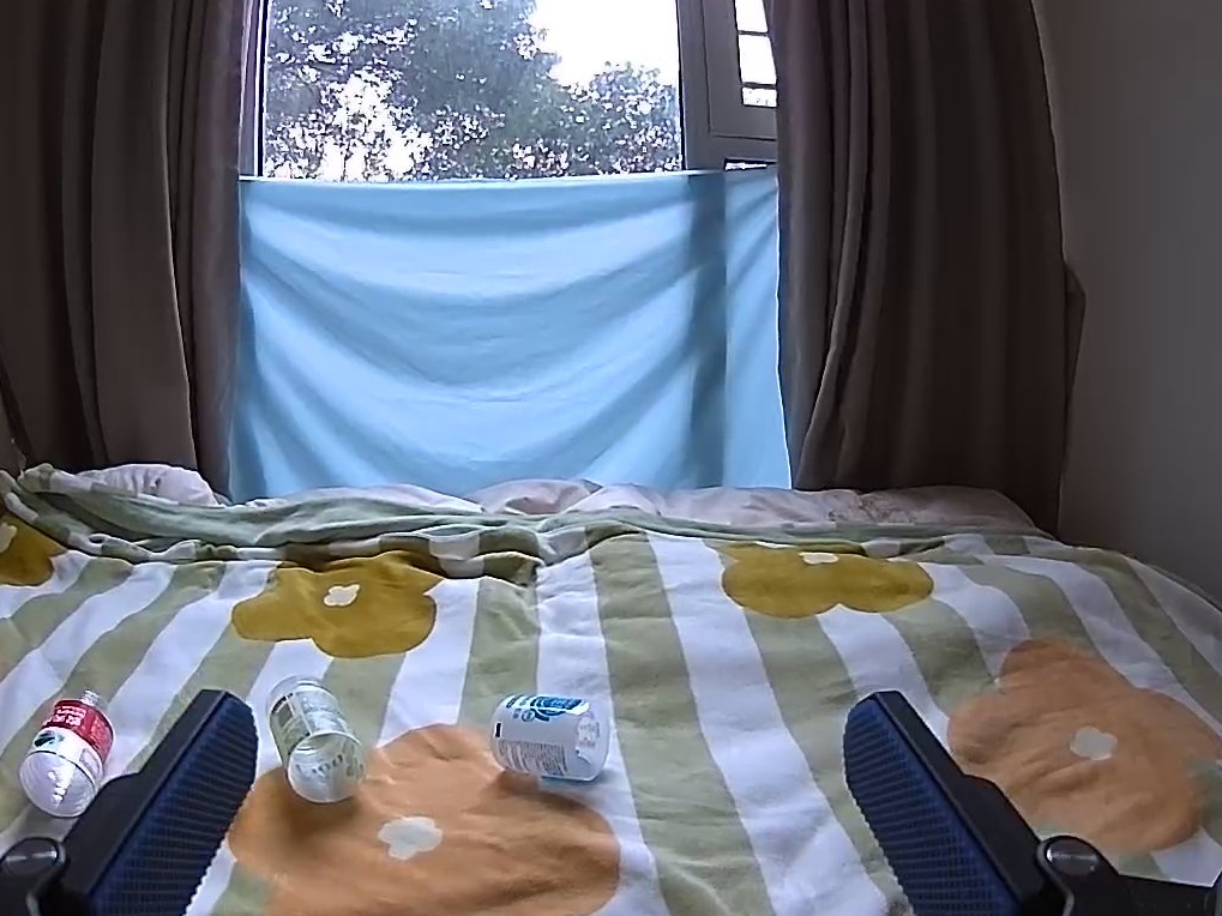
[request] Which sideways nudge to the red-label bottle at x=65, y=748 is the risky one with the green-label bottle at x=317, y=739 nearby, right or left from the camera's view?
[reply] Right
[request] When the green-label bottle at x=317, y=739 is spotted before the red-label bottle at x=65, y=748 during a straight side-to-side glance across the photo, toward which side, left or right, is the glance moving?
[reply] Left
